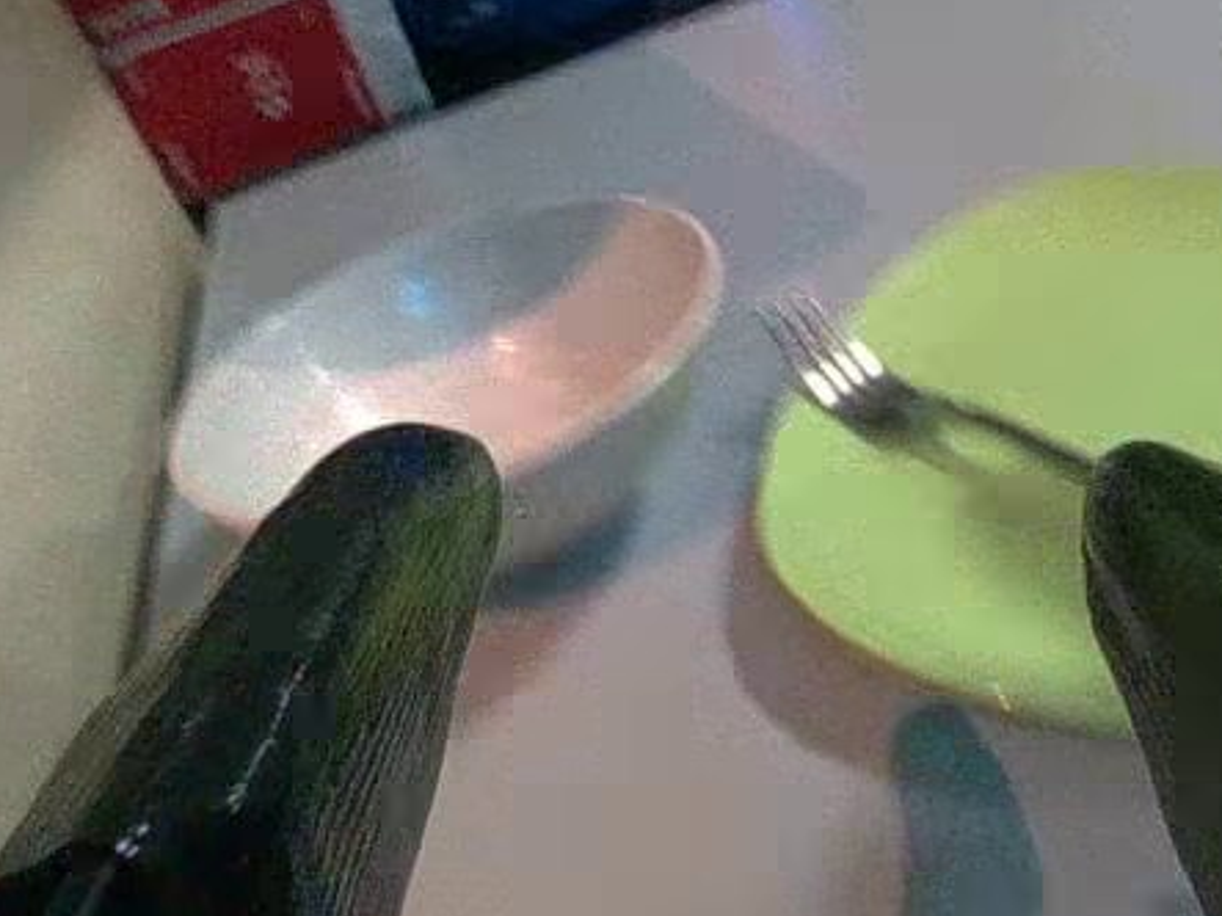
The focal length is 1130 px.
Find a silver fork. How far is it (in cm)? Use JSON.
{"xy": [839, 373], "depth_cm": 33.3}
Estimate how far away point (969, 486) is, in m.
0.29
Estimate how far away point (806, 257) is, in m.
0.42
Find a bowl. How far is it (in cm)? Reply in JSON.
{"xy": [539, 332], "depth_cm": 37.0}
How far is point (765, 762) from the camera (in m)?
0.25
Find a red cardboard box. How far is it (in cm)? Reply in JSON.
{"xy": [244, 89], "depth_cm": 72.7}
